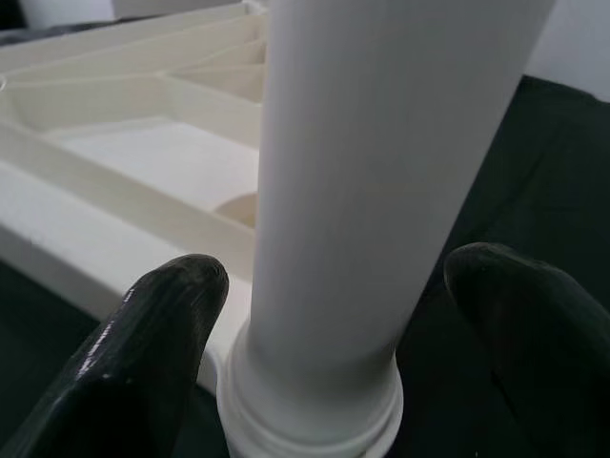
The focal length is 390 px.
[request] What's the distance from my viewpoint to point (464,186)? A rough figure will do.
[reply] 7 cm.
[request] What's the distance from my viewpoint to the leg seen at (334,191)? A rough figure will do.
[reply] 6 cm.
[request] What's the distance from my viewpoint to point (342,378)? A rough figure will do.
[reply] 8 cm.
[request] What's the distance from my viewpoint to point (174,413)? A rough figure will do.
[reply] 7 cm.
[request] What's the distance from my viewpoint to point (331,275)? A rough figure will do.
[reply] 7 cm.
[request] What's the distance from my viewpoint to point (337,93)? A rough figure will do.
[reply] 5 cm.
